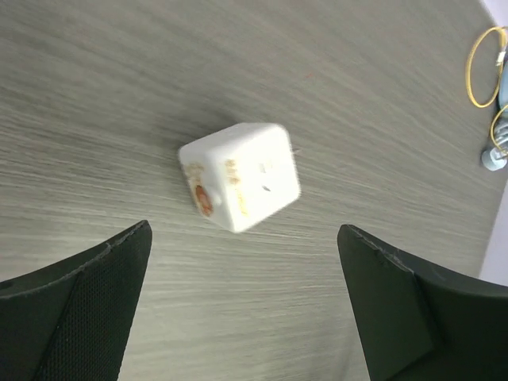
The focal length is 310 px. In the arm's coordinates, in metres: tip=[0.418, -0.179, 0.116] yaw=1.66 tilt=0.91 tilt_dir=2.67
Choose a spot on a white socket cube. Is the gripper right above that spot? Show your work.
White socket cube: pixel (240, 176)
Spot straight below the gripper: (173, 201)
Error right in the picture ≈ 0.020 m
Error up in the picture ≈ 0.021 m
Picture right, in the arm's axes = (cos(yaw), sin(yaw)) = (cos(1.66), sin(1.66)) = (-0.089, 0.996)
Picture up, in the arm's axes = (-sin(yaw), cos(yaw)) = (-0.996, -0.089)
Move = error right × picture right + error up × picture up = 0.020 × (-0.089, 0.996) + 0.021 × (-0.996, -0.089) = (-0.023, 0.018) m
Target = tip + move = (0.418, -0.179) + (-0.023, 0.018) = (0.395, -0.161) m
Length of the move = √((-0.023)² + 0.018²) = 0.029 m
Lined up (within 0.02 m)? 0.029 ≥ 0.02, so no
